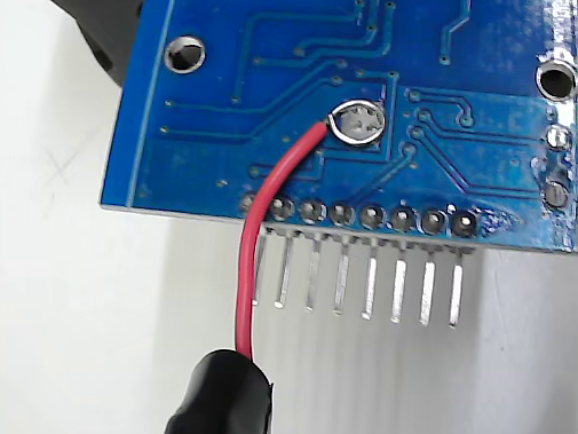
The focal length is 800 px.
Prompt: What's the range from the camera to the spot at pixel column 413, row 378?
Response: 20.0 cm

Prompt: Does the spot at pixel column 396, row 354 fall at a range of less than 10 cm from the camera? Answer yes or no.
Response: no

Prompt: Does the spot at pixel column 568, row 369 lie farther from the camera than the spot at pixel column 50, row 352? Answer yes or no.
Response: no

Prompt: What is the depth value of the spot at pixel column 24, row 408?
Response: 22.0 cm

